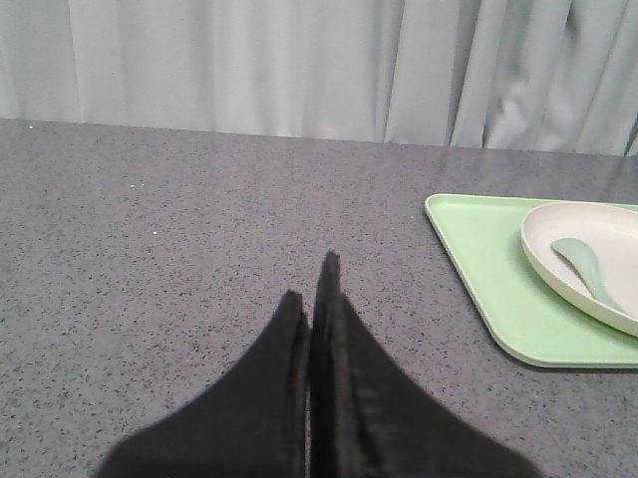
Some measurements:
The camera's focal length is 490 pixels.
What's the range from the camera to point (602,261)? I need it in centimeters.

Around 51.4 centimetres.

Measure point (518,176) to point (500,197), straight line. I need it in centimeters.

Around 12.4 centimetres.

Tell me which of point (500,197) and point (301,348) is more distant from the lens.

Point (500,197).

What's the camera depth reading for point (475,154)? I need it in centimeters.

Around 76.3 centimetres.

